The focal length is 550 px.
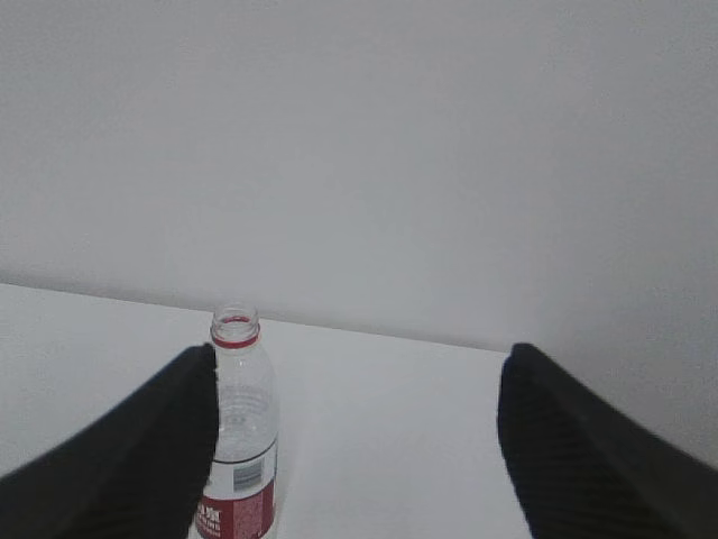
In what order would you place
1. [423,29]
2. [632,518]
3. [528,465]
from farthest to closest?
1. [423,29]
2. [528,465]
3. [632,518]

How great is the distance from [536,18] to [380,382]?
1.346 feet

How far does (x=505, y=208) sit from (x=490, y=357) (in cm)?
19.5

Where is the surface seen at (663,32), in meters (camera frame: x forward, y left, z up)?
(0.506, -0.275, 0.199)

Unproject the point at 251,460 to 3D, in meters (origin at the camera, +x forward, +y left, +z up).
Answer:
(0.369, 0.073, -0.140)

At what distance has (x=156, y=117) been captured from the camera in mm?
612

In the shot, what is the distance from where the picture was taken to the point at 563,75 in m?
0.539

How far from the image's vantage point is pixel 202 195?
656 mm

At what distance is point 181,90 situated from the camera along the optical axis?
23.37 inches

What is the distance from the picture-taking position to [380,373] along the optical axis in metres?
0.648

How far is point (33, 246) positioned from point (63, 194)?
10.0 cm

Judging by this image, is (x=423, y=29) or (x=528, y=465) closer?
(x=528, y=465)

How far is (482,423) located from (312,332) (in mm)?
237

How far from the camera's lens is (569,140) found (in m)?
0.574

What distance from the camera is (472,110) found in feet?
1.873

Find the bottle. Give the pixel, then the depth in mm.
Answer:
(238, 438), 359 mm

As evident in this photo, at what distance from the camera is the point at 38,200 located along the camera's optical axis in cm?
68.1

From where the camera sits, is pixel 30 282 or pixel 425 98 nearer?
pixel 425 98
